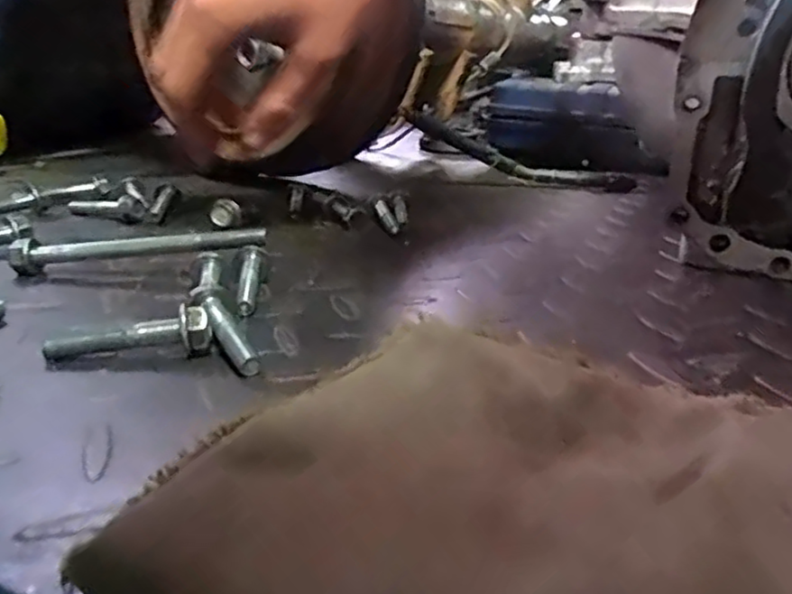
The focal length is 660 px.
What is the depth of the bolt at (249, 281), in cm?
26.1
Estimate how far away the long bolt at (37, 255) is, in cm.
27.8
